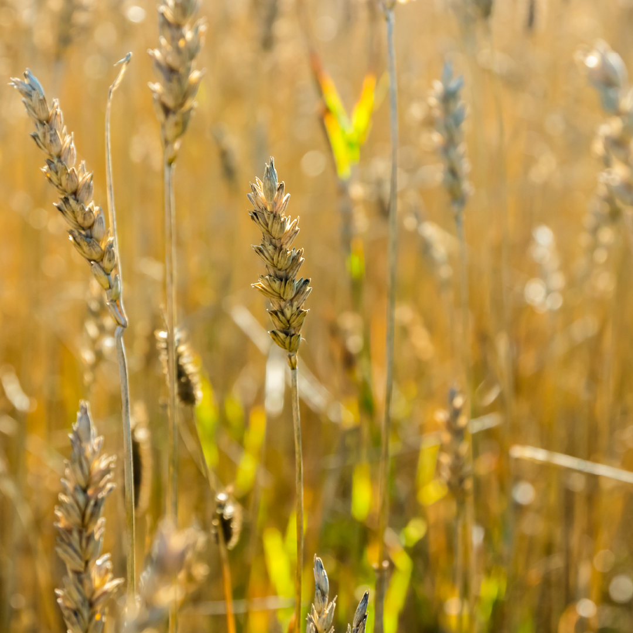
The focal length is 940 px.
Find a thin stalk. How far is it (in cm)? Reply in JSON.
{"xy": [121, 341], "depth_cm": 30.5}
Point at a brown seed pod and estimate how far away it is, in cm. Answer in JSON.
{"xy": [182, 367], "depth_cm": 36.8}
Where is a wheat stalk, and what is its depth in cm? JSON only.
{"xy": [458, 198], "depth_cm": 43.9}
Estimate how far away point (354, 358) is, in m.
0.551
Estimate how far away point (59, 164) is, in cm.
30.0
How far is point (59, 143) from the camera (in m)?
0.299
